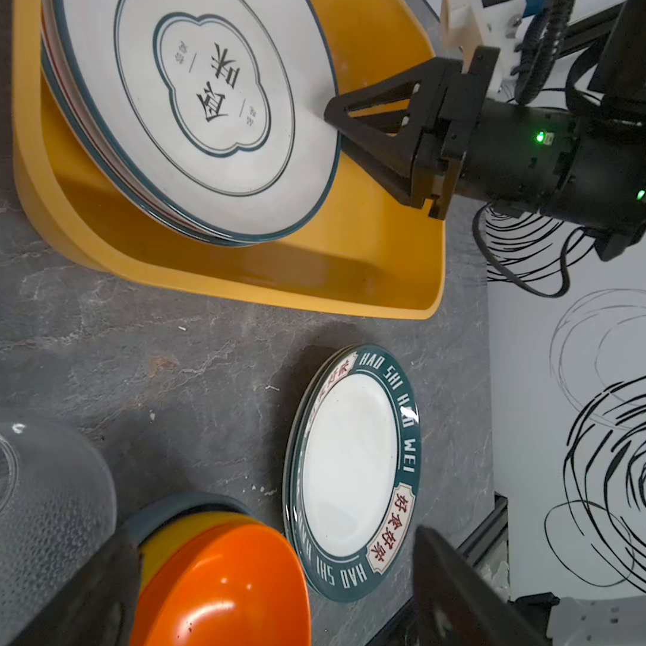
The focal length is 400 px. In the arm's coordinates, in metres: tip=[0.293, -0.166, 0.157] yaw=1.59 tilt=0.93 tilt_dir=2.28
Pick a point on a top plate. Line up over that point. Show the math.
Top plate: at (196, 53)
Spot straight below the gripper: (54, 443)
Gap right in the image: about 0.059 m
Gap up in the image: about 0.206 m
Image right, in the arm's axes = (cos(yaw), sin(yaw)) = (cos(1.59), sin(1.59)) = (-0.019, 1.000)
Image up, in the arm's axes = (-sin(yaw), cos(yaw)) = (-1.000, -0.019)
Move = gap right * image right + gap up * image up = 0.059 * (-0.019, 1.000) + 0.206 * (-1.000, -0.019) = (-0.207, 0.055) m
New position = tip + move = (0.293, -0.166) + (-0.207, 0.055) = (0.086, -0.111) m
Distance to move = sqrt((-0.207)^2 + 0.055^2) = 0.214 m
Lined up before the move (within 0.02 m)? 0.214 >= 0.02, so no
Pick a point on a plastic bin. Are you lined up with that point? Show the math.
Plastic bin: at (362, 260)
Spot straight below the gripper: (54, 443)
Gap right in the image: about 0.278 m
Gap up in the image: about 0.126 m
Image right, in the arm's axes = (cos(yaw), sin(yaw)) = (cos(1.59), sin(1.59)) = (-0.019, 1.000)
Image up, in the arm's axes = (-sin(yaw), cos(yaw)) = (-1.000, -0.019)
Move = gap right * image right + gap up * image up = 0.278 * (-0.019, 1.000) + 0.126 * (-1.000, -0.019) = (-0.131, 0.276) m
New position = tip + move = (0.293, -0.166) + (-0.131, 0.276) = (0.162, 0.110) m
Distance to move = sqrt((-0.131)^2 + 0.276^2) = 0.306 m
Lined up (within 0.02 m)? 0.306 >= 0.02, so no
